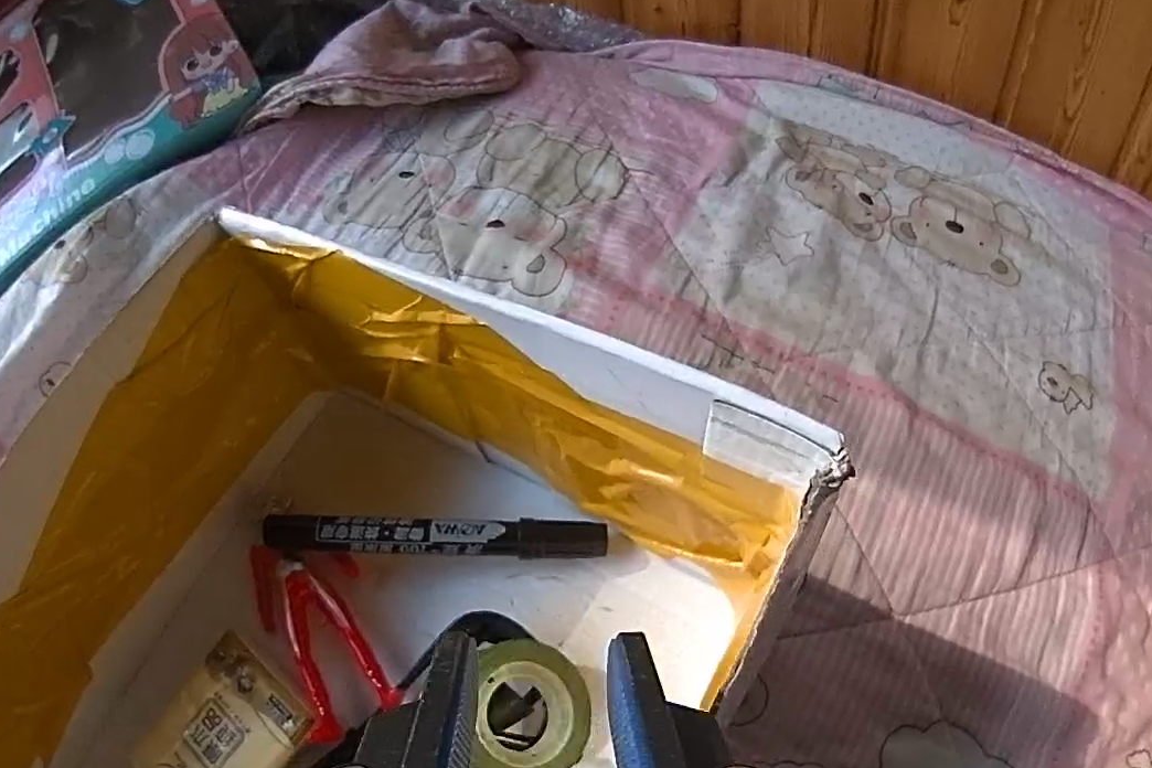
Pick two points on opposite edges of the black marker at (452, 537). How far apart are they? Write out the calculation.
Actual span ≈ 13.7 cm
Opposite edges: (261, 533), (608, 541)
Span in the image = √((608 − 261)² + (541 − 533)²) = 347 px
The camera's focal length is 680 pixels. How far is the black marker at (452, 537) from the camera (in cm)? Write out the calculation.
Distance = focal length × actual span / span in the image = 680 × 13.7 / 347 = 26.8 cm
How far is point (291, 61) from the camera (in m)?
0.46
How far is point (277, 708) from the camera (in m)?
0.23
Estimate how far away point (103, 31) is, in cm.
38.1
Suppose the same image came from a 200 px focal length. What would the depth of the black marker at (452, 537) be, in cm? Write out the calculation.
Distance = focal length × actual span / span in the image = 200 × 13.7 / 347 = 7.9 cm
